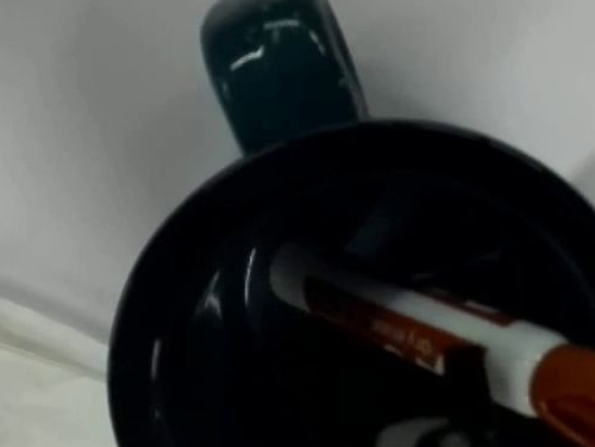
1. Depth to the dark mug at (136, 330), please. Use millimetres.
174
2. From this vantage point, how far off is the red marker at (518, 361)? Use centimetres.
15.2
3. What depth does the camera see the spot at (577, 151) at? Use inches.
9.5
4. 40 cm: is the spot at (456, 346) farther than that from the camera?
nope
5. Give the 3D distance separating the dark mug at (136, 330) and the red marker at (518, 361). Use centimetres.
7.4
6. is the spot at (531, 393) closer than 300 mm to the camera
yep
